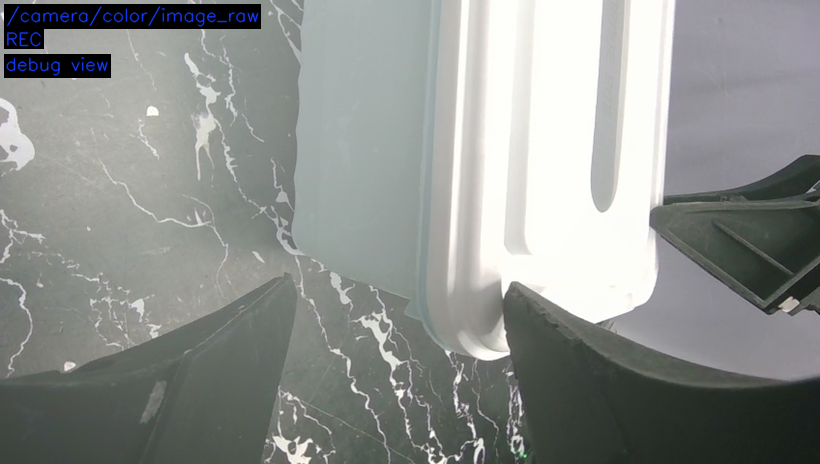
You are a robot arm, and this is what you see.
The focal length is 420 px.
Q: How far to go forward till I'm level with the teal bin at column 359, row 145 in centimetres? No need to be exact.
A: 7cm.
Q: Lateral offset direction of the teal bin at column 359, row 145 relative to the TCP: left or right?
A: Left.
